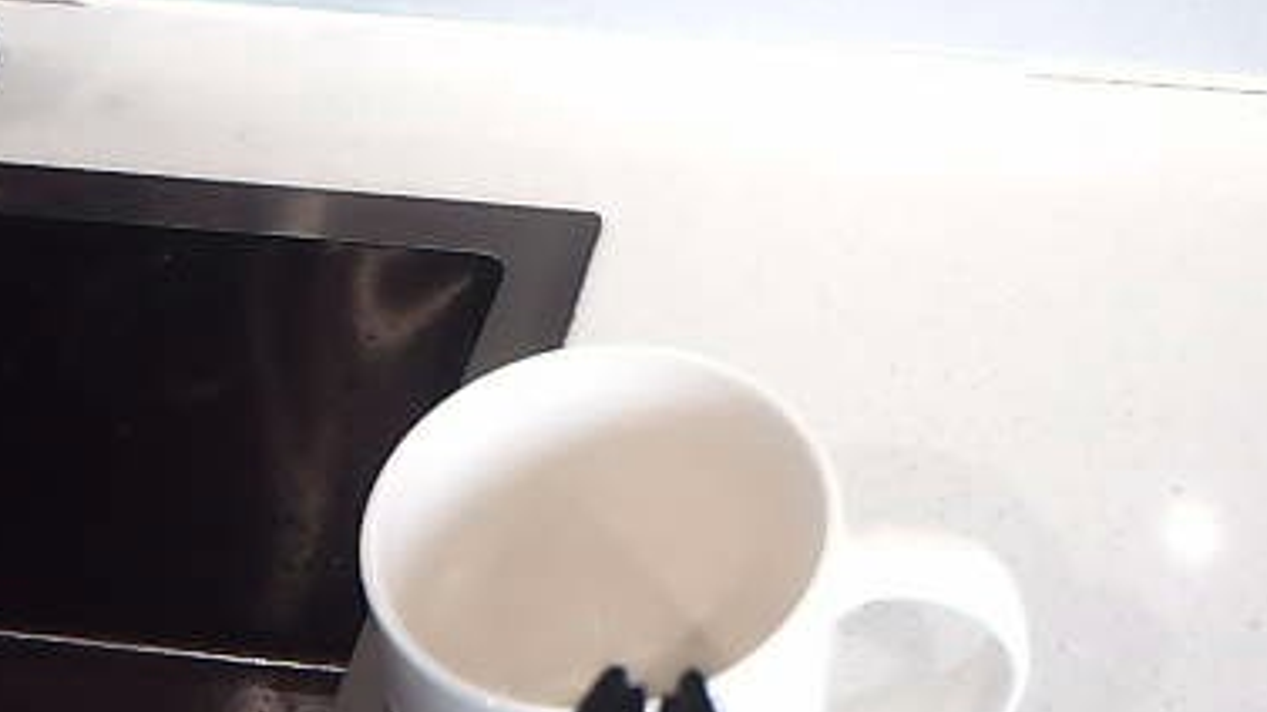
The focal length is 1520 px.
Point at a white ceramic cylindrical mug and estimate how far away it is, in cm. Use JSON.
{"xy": [599, 508], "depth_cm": 31.7}
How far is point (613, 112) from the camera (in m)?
0.534
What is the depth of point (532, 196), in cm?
49.7
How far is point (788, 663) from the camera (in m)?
0.260
